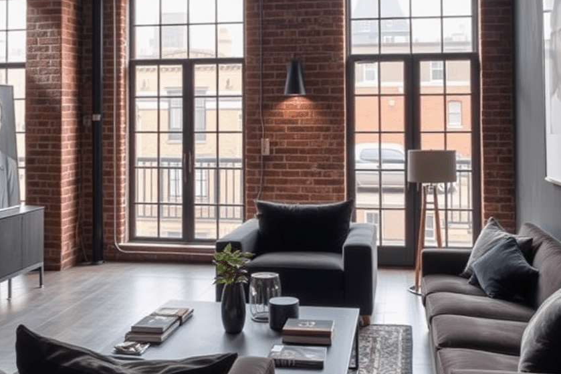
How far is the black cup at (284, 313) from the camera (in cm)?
383.8
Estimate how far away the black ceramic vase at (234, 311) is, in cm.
377.0
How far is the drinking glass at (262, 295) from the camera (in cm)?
405.5
